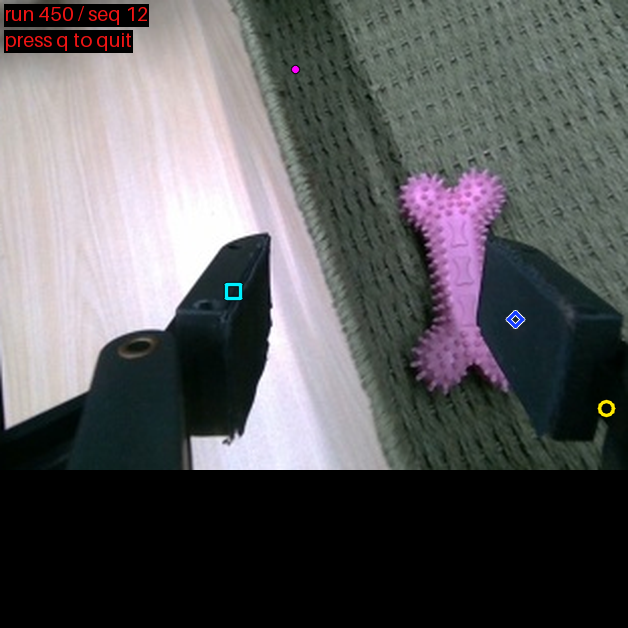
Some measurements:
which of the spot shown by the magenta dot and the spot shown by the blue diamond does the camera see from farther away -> spot shown by the magenta dot
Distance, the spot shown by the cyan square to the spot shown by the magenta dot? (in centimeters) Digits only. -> 27.3
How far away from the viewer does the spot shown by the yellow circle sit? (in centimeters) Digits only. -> 6.9
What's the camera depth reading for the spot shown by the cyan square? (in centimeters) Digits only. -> 7.8
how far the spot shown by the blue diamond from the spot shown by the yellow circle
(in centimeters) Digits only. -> 2.1
